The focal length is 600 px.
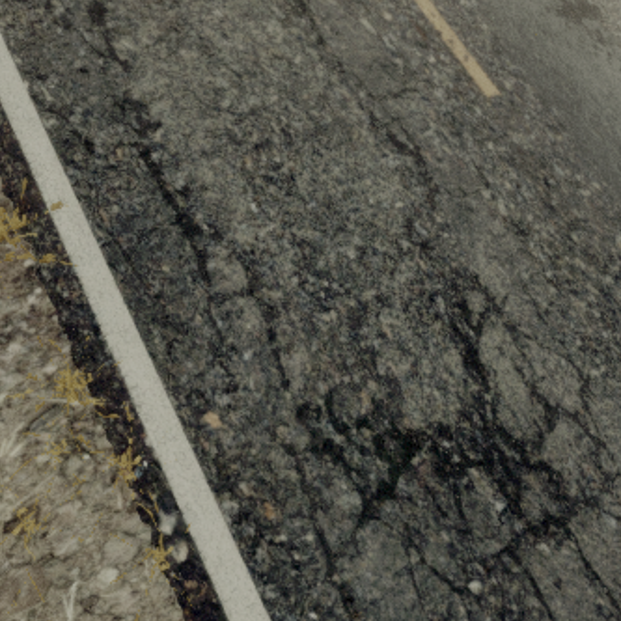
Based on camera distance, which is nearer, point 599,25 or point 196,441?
point 196,441

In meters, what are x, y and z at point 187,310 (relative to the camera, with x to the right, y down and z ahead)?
(-0.69, -0.02, 3.27)

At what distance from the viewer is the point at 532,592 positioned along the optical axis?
3536mm

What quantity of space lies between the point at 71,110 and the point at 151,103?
51cm

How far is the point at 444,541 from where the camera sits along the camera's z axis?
3.43m

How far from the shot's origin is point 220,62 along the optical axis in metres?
3.94

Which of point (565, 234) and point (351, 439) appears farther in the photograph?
point (565, 234)

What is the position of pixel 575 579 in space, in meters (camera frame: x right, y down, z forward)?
(1.39, 1.40, 3.67)

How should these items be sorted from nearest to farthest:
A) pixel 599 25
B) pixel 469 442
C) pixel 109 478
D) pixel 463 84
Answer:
pixel 109 478 → pixel 469 442 → pixel 463 84 → pixel 599 25

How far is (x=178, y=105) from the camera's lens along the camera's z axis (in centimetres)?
368

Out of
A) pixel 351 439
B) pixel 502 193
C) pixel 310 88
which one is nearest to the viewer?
pixel 351 439

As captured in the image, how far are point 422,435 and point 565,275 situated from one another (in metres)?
1.80

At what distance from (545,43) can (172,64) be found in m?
3.80

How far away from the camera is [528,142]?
4930mm

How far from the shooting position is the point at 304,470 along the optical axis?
10.7 feet

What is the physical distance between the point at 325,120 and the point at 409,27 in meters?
1.50

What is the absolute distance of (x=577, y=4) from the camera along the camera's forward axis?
6.31 m

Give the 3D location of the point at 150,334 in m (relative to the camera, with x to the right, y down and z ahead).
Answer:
(-0.87, 0.11, 3.15)

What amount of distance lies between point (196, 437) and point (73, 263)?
3.69 feet

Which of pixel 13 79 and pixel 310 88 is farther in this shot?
pixel 310 88

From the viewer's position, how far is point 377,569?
10.6 feet

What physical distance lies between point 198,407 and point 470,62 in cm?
379

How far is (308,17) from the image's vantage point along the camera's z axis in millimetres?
4435
